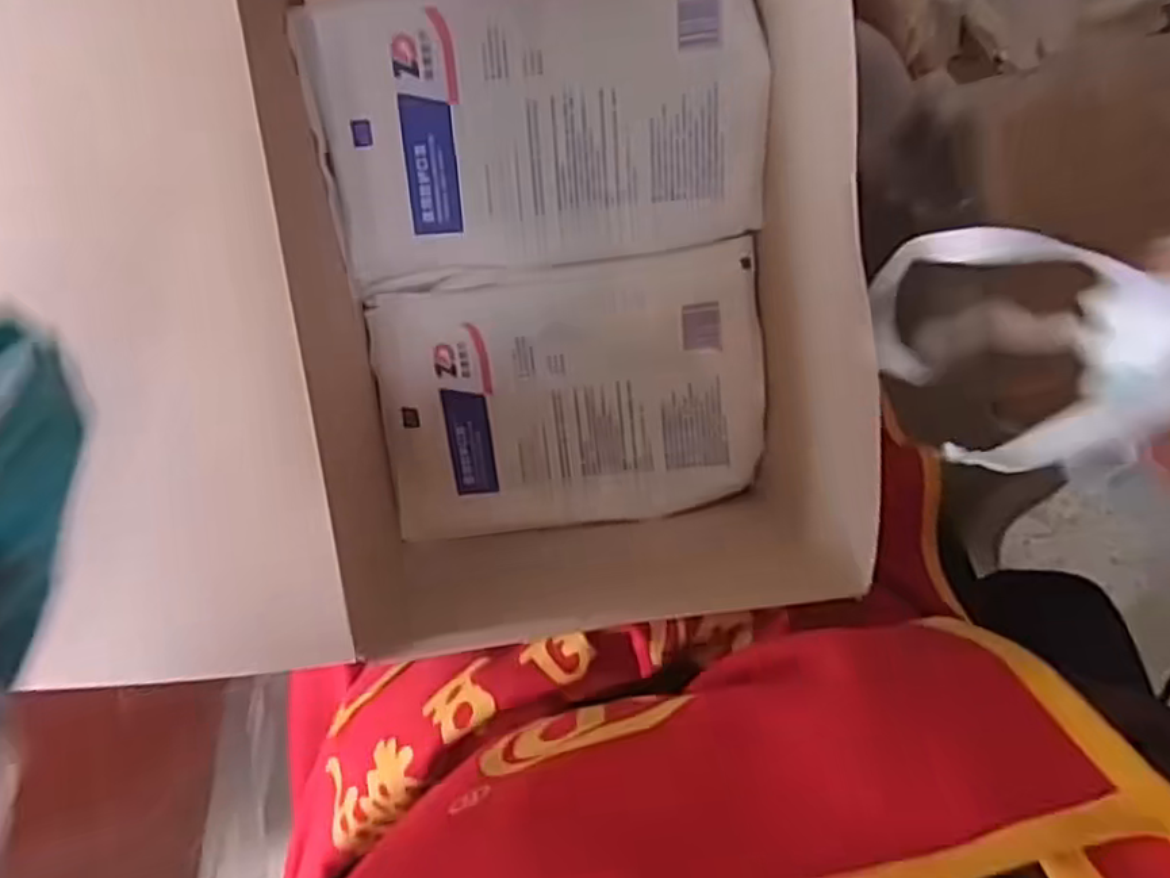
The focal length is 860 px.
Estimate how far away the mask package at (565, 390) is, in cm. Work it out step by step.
Edge pixels: (382, 426), (763, 367)
Real span: about 19.6 cm
Apparent span = sqrt((763 - 382)^2 + (426 - 367)^2) = 386 px
Depth = focal length * real span / apparent span = 860 * 19.6 / 386 = 43.7 cm
